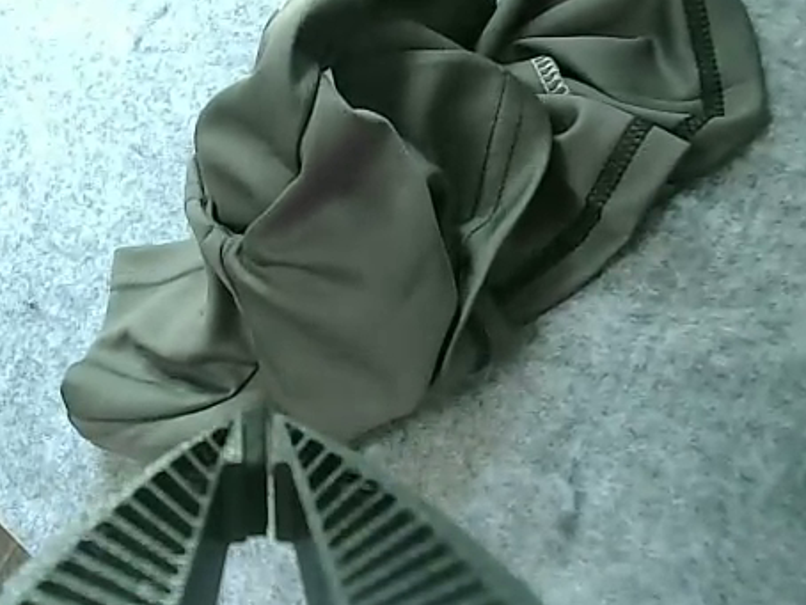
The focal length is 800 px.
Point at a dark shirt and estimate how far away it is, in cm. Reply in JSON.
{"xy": [366, 213], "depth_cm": 21.9}
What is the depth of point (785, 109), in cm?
25.3
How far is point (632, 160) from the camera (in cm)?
24.2
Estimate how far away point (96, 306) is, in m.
0.340
